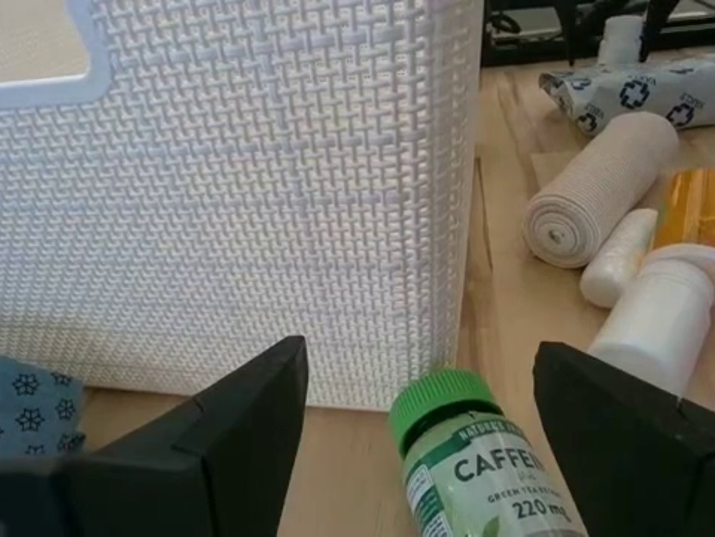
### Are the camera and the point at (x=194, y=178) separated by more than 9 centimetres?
yes

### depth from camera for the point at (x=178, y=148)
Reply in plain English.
The camera is separated from the point at (x=178, y=148) by 15.2 centimetres.

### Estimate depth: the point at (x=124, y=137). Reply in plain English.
The distance from the camera to the point at (x=124, y=137) is 15.3 centimetres.

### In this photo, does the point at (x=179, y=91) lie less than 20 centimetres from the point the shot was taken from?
yes

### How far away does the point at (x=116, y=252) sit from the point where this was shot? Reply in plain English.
In camera coordinates, the point at (x=116, y=252) has a depth of 18.6 centimetres.

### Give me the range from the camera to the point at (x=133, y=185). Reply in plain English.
The camera depth at the point at (x=133, y=185) is 16.4 centimetres.

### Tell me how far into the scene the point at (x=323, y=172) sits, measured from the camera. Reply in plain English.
The camera depth at the point at (x=323, y=172) is 15.1 centimetres.

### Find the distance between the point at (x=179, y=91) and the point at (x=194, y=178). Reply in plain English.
The straight-line distance between the point at (x=179, y=91) and the point at (x=194, y=178) is 2.8 centimetres.

